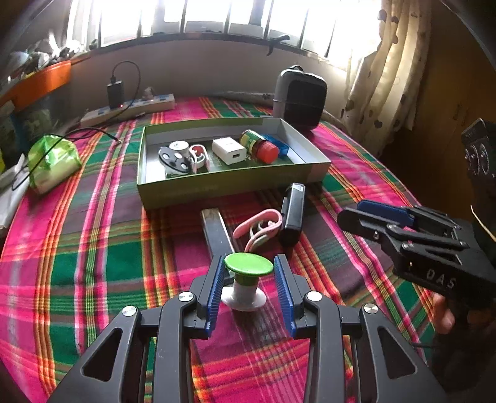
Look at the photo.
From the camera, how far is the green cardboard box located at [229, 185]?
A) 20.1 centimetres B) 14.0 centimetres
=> A)
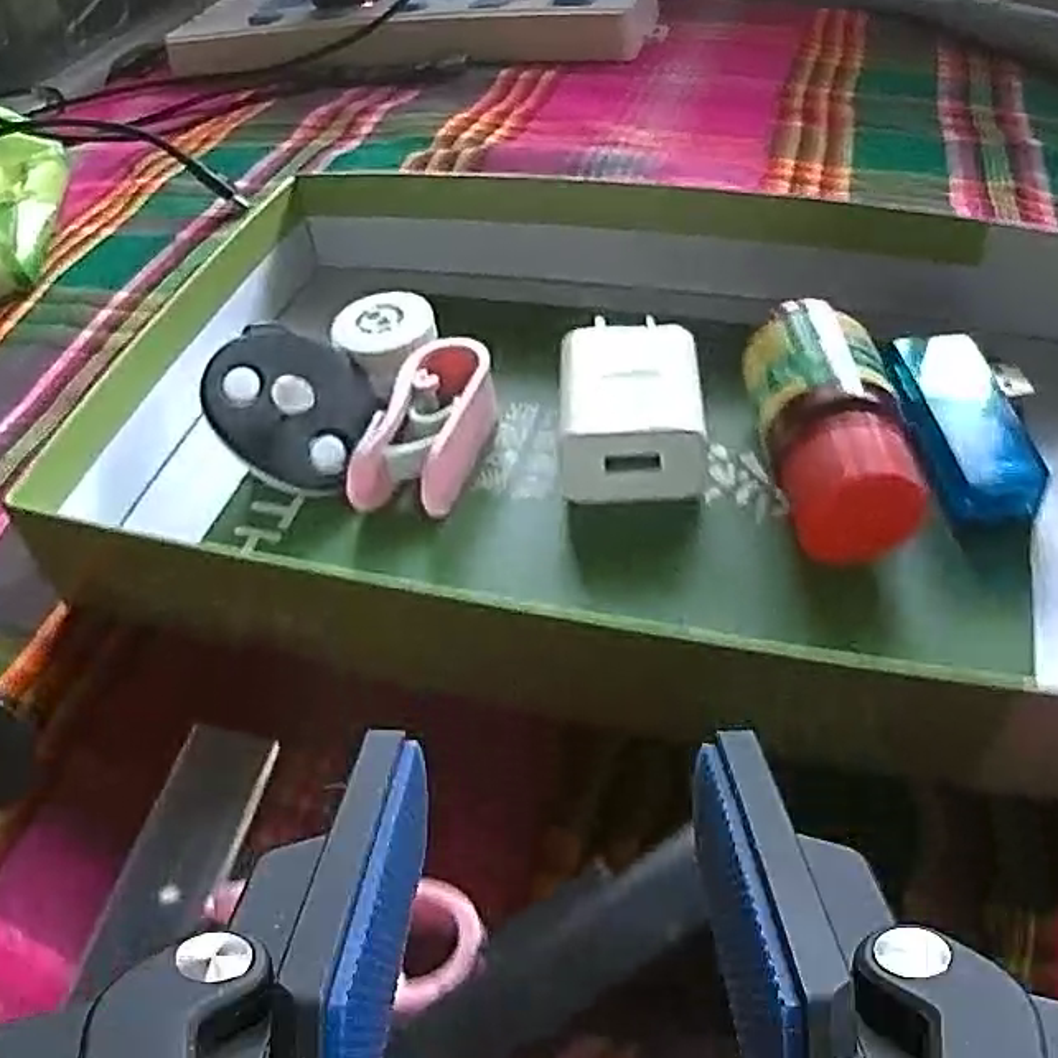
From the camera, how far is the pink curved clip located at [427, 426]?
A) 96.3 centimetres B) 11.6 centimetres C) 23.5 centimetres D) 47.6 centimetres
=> C)
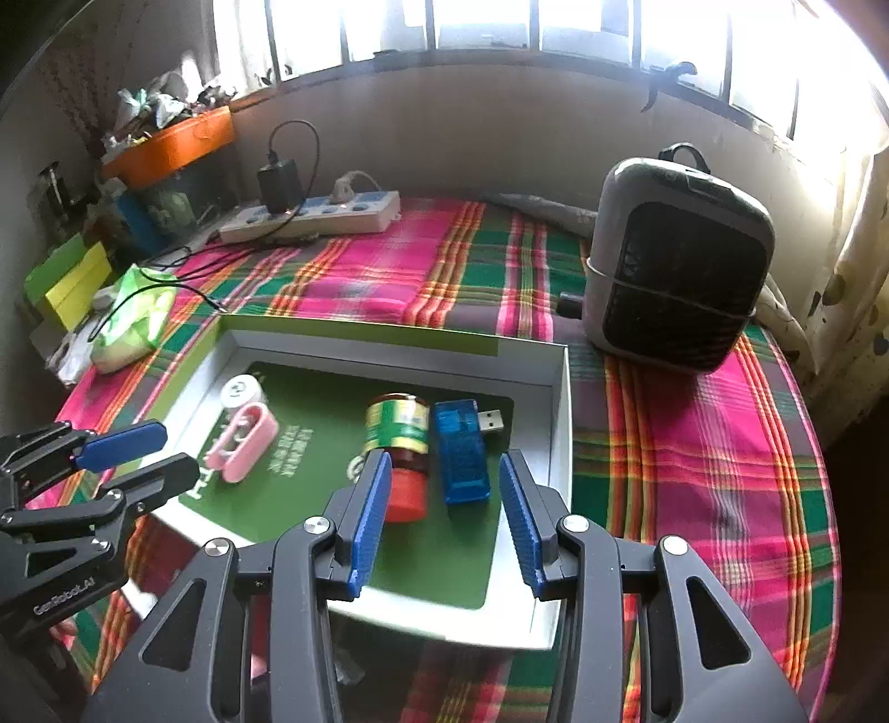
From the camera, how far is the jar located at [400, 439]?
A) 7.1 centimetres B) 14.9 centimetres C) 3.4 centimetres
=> B)
